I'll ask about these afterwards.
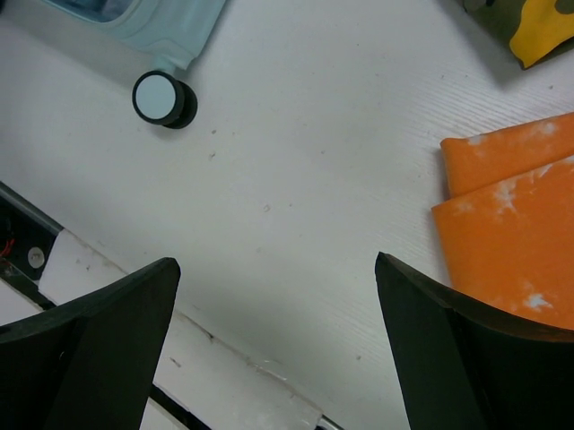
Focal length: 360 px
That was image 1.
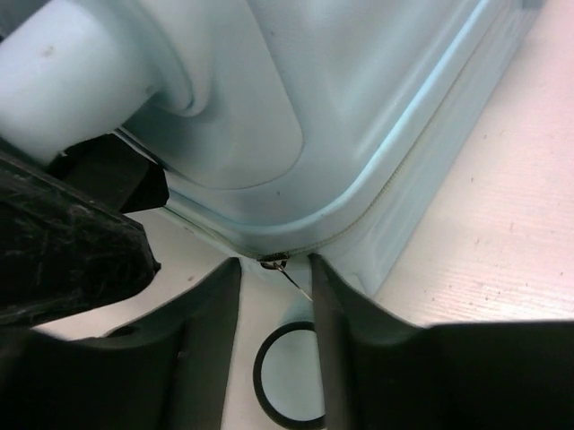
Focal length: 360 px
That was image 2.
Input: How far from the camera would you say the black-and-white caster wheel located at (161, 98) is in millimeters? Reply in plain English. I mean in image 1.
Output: In camera coordinates, the black-and-white caster wheel located at (161, 98) has a depth of 366 mm.
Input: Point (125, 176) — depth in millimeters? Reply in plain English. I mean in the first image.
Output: The image puts point (125, 176) at a depth of 441 mm.
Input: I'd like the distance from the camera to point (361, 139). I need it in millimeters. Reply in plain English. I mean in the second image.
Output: Point (361, 139) lies at roughly 124 mm from the camera.
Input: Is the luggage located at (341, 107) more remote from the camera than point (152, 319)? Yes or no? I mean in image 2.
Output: yes
